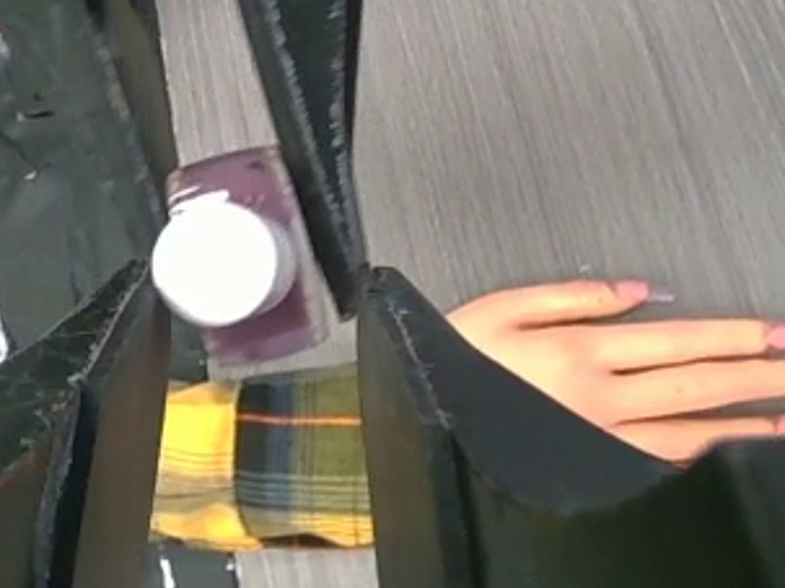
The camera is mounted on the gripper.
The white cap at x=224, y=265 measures 0.7 in across.
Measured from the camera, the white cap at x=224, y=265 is 5.1 in away.
